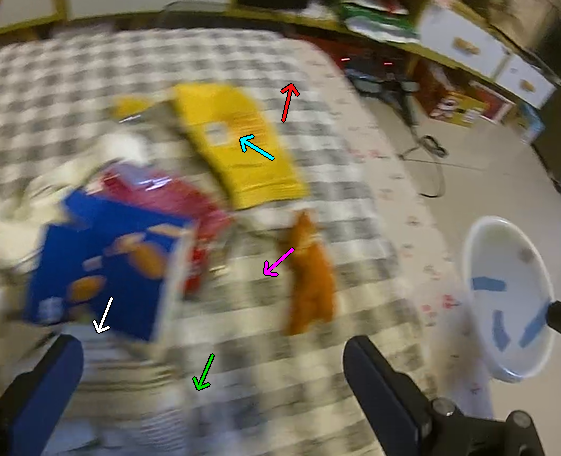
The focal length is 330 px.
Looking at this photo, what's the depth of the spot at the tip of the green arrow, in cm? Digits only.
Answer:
15
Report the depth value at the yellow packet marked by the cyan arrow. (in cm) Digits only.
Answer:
23
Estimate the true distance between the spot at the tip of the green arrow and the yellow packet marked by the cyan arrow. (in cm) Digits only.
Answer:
16
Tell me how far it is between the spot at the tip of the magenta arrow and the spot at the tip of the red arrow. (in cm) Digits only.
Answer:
20
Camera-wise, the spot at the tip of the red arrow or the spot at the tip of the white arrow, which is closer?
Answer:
spot at the tip of the white arrow
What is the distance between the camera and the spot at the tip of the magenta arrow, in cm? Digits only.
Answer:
20
